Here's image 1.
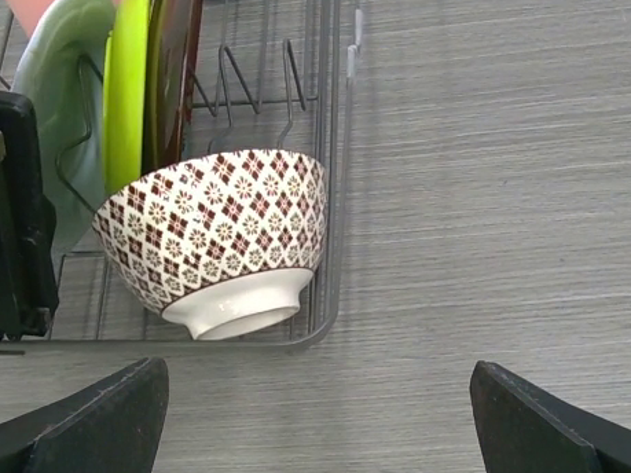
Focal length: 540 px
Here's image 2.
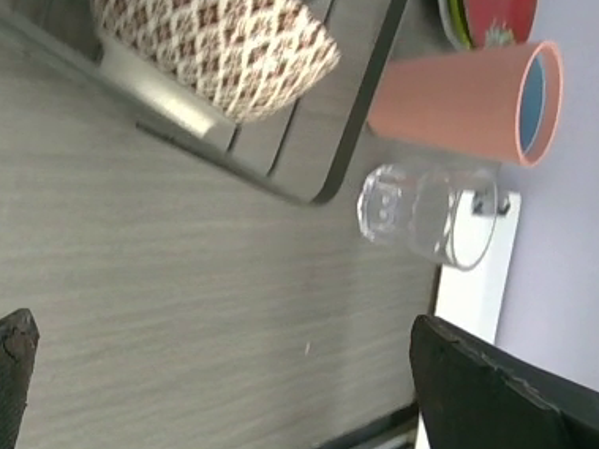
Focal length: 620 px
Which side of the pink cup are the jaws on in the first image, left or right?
Right
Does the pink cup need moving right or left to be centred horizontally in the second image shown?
Left
